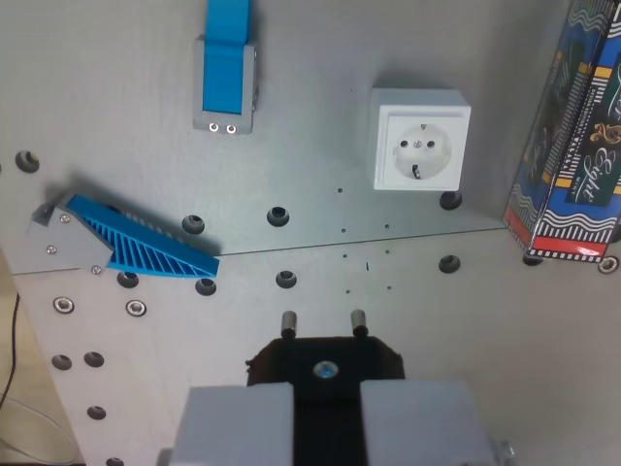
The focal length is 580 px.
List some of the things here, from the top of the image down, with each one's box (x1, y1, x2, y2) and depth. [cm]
- blue plastic bracket: [203, 0, 250, 115], 38.1 cm
- white power socket: [370, 88, 471, 191], 41.7 cm
- blue plastic bracket: [67, 195, 219, 279], 45.3 cm

